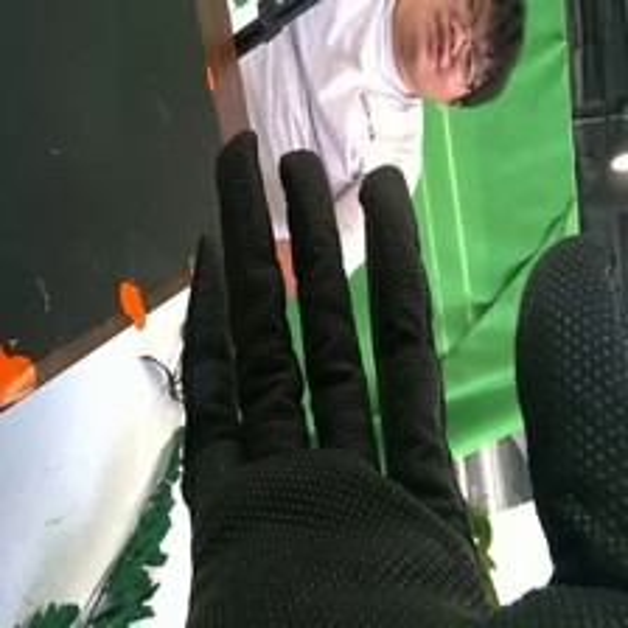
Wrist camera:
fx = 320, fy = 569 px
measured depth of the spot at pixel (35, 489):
0.14 metres
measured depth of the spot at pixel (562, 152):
1.39 metres
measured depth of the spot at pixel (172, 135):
0.29 metres
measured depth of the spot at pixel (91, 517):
0.16 metres
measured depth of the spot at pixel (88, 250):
0.18 metres
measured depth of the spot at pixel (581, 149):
2.47 metres
